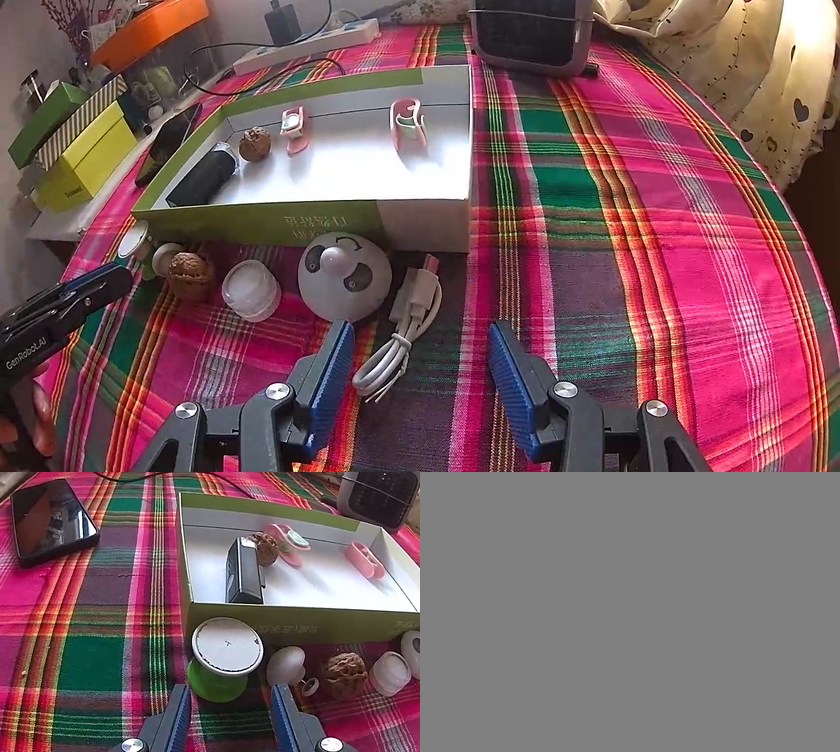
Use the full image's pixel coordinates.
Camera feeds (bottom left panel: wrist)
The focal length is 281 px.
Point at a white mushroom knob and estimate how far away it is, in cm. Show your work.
Pixel: (286, 664)
Edge pixels: (267, 666), (303, 666)
Size in pixels = 303 - 267 = 36 px
Physical size: about 1.9 cm
Distance from the camera = focal length * physical size / size in pixels = 281 * 1.9 / 36 = 14.8 cm
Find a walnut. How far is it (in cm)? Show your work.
Pixel: (266, 548)
Edge pixels: (260, 532), (272, 564)
Size in pixels = sqrt((272 - 260)^2 + (564 - 532)^2) = 34 px
Physical size: about 2.8 cm
Distance from the camera = focal length * physical size / size in pixels = 281 * 2.8 / 34 = 23.1 cm
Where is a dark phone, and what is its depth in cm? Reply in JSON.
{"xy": [52, 521], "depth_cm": 20.7}
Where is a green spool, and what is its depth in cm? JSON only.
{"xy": [225, 657], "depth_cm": 12.5}
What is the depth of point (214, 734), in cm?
13.0
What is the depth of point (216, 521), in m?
0.255
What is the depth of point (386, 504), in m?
0.342
